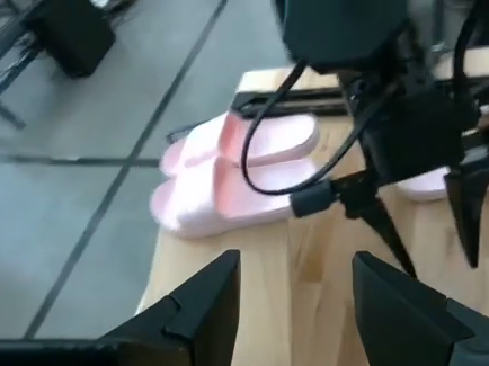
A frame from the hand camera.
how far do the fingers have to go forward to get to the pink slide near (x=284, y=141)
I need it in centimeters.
44.6

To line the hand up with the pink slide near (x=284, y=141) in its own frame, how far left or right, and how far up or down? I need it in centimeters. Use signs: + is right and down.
1.2, 4.0

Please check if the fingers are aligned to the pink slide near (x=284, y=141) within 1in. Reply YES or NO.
NO

